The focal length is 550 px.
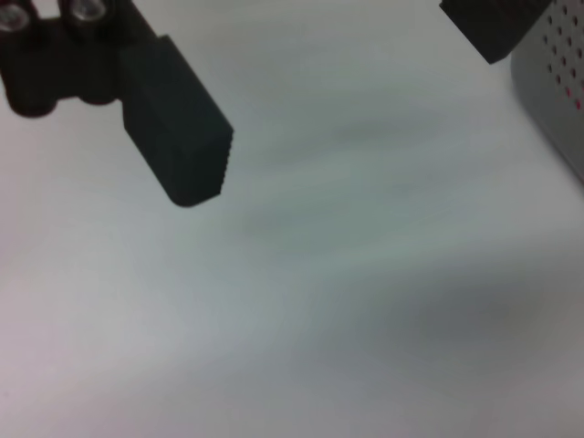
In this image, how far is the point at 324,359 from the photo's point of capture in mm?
227

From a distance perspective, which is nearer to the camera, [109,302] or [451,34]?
[109,302]

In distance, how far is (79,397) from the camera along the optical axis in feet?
0.74

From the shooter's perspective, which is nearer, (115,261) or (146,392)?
(146,392)

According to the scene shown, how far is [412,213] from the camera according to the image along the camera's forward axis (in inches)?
10.80

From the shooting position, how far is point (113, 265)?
0.891ft

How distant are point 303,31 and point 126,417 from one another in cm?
29.2

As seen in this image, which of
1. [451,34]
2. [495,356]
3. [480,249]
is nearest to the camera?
[495,356]

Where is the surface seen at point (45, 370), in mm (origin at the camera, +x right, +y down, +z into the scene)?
(-107, 63, 237)

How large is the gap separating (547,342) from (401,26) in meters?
0.26

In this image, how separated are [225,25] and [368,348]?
291mm

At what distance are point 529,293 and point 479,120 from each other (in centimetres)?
11.8

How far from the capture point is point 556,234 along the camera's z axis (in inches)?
10.12

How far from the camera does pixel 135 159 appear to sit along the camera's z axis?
325mm

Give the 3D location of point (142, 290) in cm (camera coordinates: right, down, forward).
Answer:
(-7.2, 3.2, 26.0)

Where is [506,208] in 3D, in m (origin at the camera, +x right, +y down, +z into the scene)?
(0.102, -0.007, 0.271)

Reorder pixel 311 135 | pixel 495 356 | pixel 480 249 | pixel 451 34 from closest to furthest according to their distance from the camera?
pixel 495 356 < pixel 480 249 < pixel 311 135 < pixel 451 34

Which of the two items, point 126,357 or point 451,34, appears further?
point 451,34

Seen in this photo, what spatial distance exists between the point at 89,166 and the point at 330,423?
20.8 cm

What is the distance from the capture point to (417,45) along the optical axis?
0.38 m

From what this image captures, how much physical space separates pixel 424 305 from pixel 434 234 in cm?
4.1

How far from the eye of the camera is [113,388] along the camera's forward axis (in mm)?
228

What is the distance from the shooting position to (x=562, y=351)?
0.715 feet
